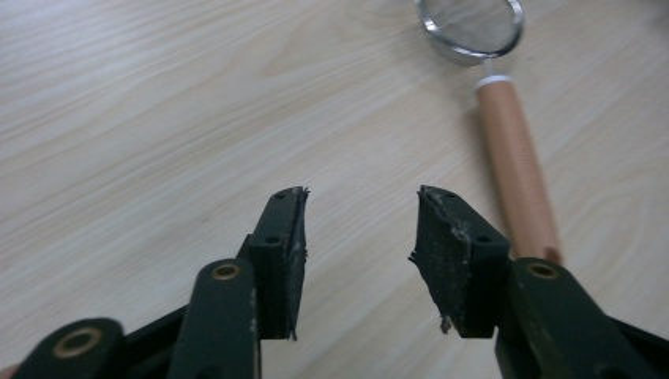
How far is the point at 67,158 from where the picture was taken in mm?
154

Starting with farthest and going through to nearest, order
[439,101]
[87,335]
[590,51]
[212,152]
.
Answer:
[590,51], [439,101], [212,152], [87,335]

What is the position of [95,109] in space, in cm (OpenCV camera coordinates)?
(-11.7, -3.9, 16.7)

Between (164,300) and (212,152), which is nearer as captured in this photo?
(164,300)

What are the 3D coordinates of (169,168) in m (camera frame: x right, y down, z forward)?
(-0.078, -0.010, 0.160)

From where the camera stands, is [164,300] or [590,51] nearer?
[164,300]

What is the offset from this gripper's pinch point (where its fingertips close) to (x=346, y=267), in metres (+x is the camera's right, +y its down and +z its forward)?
(-0.004, 0.028, 0.041)

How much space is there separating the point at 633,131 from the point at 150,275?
29.5cm

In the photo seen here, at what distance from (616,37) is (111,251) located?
0.369 meters

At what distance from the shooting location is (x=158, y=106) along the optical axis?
17.3cm

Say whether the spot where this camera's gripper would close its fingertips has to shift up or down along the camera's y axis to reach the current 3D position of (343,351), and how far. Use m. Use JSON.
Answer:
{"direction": "down", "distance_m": 0.059}

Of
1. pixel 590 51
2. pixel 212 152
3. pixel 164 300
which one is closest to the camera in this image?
pixel 164 300

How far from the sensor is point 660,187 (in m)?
0.208

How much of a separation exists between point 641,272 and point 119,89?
28.9 cm

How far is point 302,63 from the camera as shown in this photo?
0.659 ft

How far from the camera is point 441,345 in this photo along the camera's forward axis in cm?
14.8

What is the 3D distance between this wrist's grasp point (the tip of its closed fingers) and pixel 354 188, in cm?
5.9

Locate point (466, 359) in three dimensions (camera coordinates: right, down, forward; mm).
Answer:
(57, 73, 147)

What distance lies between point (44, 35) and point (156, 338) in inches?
7.88

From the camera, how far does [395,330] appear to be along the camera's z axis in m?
0.147

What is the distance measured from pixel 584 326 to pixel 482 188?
0.460 ft

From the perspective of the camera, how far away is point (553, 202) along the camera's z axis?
19.0 centimetres

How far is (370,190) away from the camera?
0.568 ft

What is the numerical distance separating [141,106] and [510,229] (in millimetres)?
195

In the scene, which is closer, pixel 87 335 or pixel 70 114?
pixel 87 335

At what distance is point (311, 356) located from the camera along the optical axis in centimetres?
13.8

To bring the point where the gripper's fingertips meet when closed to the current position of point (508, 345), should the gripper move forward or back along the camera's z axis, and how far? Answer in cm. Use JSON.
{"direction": "back", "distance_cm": 4.6}
